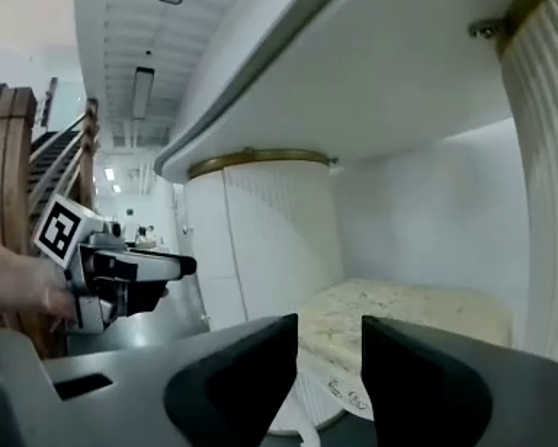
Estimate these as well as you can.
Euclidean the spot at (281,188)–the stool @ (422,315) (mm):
368
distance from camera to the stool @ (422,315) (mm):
304
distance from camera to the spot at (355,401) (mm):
232
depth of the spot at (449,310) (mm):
290
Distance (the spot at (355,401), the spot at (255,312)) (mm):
288
